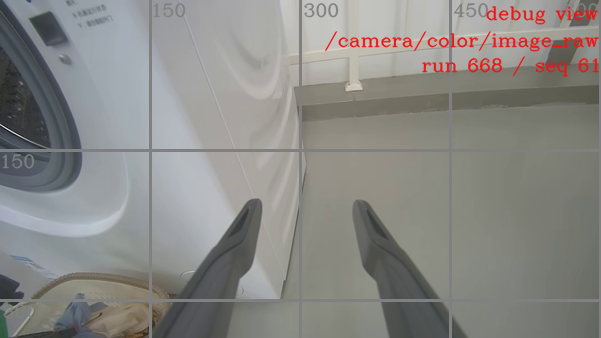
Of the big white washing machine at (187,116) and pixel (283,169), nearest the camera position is the big white washing machine at (187,116).
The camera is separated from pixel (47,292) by 386mm.
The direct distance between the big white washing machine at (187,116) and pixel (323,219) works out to 459mm.
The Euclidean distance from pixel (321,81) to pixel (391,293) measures 1185mm.
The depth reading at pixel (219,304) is 62mm.
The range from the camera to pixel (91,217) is 339mm.
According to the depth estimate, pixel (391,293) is 69mm from the camera.
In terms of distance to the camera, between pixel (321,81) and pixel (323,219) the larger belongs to pixel (321,81).
